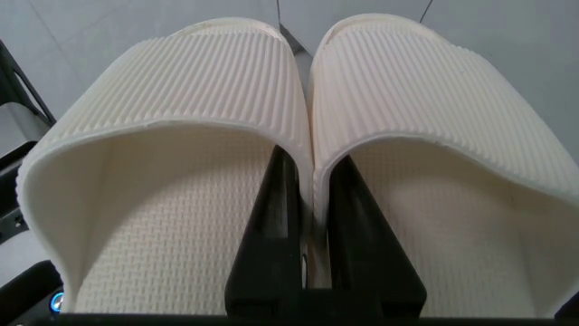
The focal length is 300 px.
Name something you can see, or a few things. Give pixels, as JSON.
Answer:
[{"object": "white slippers", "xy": [182, 109]}]

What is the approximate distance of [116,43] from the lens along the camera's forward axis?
29.64 inches
